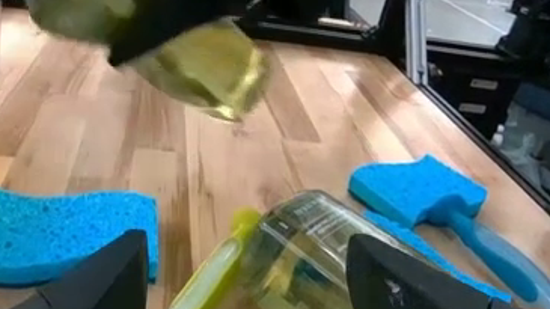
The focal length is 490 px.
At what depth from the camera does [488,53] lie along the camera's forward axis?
34.88 inches

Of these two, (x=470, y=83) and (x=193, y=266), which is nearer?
(x=193, y=266)

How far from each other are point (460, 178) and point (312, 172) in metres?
0.125

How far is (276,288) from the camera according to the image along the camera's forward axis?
0.286m

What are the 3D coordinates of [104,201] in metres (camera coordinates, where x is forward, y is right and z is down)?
(0.324, -0.118, 0.032)

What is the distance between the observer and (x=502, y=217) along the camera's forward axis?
18.01 inches

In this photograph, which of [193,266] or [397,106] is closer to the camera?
[193,266]

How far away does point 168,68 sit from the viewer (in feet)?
0.888

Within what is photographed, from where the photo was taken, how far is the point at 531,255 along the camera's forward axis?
0.415m

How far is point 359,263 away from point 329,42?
75.1cm

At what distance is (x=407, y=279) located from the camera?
8.4cm

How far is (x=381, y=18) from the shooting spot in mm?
819

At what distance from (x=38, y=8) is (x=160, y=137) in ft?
0.761

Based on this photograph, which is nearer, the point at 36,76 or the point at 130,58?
the point at 130,58

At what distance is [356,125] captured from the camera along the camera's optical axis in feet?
1.876

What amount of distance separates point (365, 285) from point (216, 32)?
0.661 ft

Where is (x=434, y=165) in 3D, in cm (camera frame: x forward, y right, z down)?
(45.8, 14.1, 1.0)
